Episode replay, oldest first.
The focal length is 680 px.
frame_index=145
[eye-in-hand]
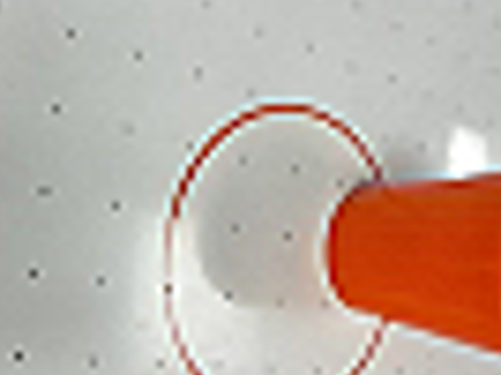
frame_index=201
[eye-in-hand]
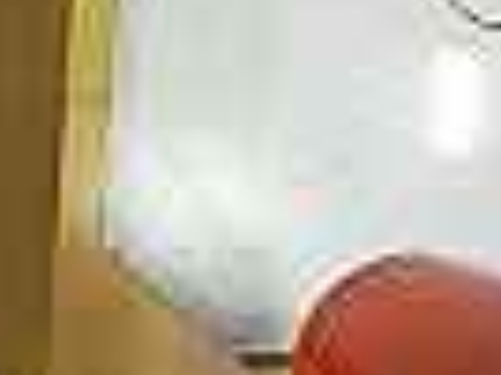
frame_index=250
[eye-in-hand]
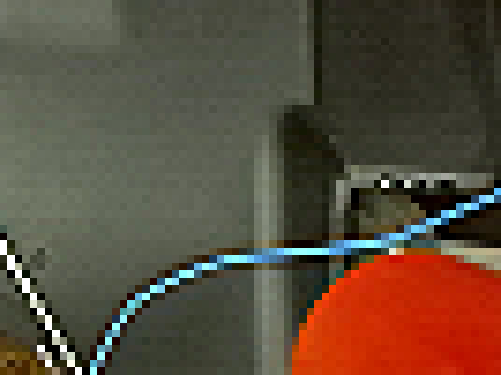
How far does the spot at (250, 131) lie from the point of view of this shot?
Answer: 17.4 in.
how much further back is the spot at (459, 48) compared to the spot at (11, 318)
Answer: 4.9 in.
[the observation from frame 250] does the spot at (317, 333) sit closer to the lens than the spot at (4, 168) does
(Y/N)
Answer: Y.
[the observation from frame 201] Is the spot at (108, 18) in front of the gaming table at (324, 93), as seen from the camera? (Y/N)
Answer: Y.
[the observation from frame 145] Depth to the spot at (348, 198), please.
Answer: 11.2 in.
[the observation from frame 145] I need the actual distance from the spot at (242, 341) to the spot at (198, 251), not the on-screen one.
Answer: 1.6 in.
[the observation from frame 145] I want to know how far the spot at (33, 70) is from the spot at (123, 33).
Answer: 1.4 in.
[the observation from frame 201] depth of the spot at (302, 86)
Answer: 9.8 in.
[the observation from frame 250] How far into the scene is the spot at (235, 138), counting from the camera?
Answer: 17.2 in.
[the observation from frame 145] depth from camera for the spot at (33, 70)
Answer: 8.1 in.
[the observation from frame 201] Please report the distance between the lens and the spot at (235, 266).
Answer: 9.0 in.
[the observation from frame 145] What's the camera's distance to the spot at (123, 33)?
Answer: 8.9 in.
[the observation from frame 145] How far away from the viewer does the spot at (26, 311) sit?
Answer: 8.1 in.
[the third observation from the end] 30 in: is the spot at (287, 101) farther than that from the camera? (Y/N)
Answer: N.
